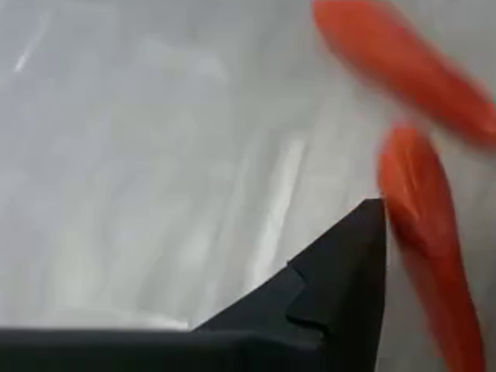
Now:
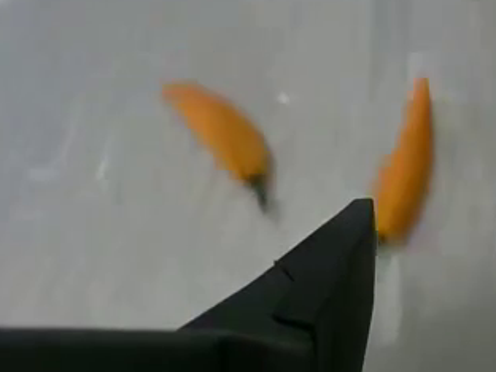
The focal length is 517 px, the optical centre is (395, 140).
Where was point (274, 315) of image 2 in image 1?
on the gripper
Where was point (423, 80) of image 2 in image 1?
out of view
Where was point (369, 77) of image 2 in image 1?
out of view
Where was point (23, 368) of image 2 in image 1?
on the gripper
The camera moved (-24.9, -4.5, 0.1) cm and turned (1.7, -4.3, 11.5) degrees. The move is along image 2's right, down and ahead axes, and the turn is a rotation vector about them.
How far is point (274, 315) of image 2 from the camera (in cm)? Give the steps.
Same point in image 1: it moves with the camera, so can't triangulate
Depth ≈ 6.0 cm
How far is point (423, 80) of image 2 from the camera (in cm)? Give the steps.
Same point in image 1: out of view, so can't triangulate
Depth ≈ 17.9 cm
